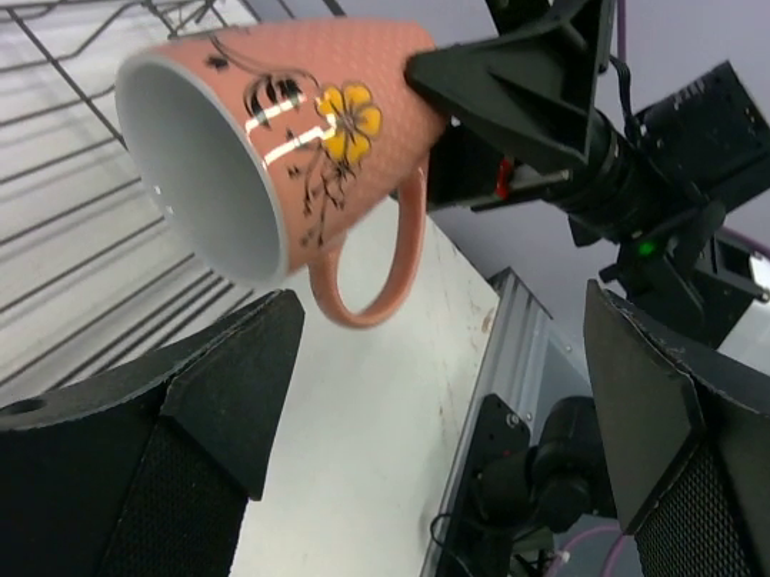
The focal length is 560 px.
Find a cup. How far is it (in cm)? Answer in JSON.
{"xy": [267, 133], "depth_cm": 14.8}
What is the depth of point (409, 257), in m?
0.224
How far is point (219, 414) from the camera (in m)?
0.104
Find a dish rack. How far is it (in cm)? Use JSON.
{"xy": [100, 284], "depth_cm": 33.7}
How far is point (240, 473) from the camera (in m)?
0.113
